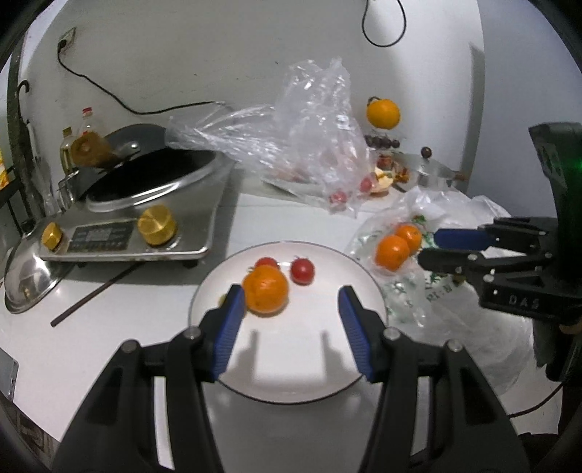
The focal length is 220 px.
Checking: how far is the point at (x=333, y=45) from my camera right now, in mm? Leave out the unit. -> 463
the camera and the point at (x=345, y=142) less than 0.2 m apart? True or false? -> false
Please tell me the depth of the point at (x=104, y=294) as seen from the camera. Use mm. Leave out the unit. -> 216
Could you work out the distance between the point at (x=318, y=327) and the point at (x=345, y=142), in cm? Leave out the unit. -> 32.0
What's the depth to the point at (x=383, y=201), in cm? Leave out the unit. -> 42.1
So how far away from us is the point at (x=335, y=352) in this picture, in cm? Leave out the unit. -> 17.1
